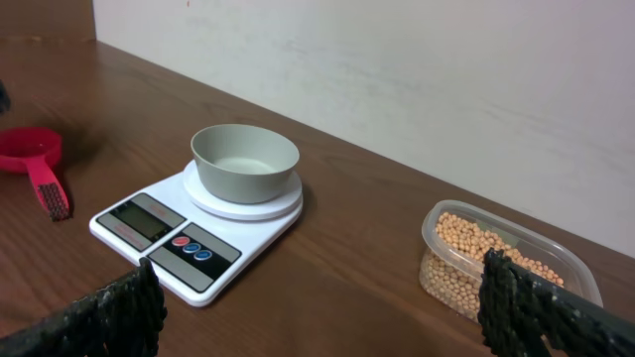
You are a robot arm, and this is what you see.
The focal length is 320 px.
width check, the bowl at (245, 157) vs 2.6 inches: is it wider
yes
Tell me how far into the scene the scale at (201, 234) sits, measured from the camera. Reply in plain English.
The picture puts the scale at (201, 234) at a depth of 12.6 inches.
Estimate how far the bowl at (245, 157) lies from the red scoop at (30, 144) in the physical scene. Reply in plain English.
Measured in 3D, the distance from the red scoop at (30, 144) to the bowl at (245, 157) is 10.1 inches.
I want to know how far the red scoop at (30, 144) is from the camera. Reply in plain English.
The scene depth at the red scoop at (30, 144) is 15.2 inches.
